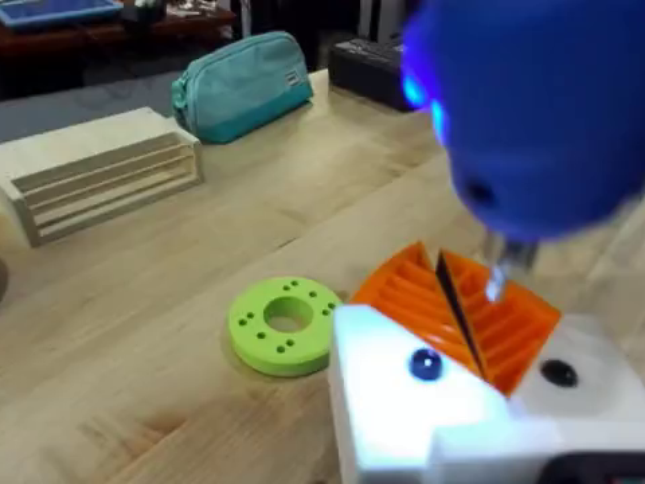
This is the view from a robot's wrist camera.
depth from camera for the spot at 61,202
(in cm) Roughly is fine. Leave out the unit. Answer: 47
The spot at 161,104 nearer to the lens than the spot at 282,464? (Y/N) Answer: N
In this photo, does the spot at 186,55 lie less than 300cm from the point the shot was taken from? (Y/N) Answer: Y
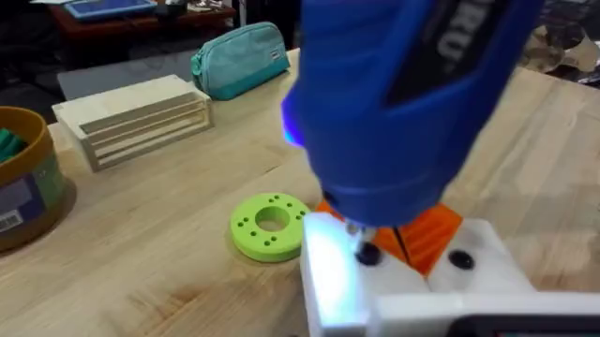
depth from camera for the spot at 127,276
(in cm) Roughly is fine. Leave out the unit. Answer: 32
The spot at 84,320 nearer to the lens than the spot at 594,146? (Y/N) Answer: Y
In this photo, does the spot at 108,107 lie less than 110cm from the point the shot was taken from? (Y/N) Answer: Y
